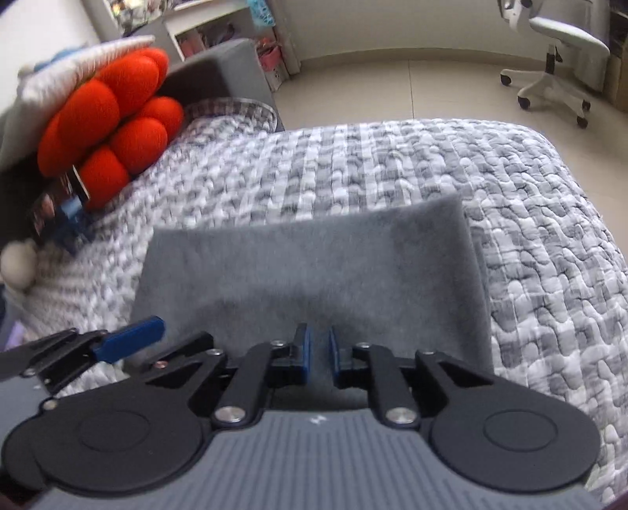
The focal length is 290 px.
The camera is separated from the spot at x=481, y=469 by 3.6 cm.
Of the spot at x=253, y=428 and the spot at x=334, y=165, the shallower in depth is the spot at x=253, y=428.
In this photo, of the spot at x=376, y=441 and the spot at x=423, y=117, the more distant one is the spot at x=423, y=117.
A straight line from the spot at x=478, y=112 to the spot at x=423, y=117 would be 28.0 cm long.
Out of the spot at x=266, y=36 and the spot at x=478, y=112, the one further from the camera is the spot at x=266, y=36.
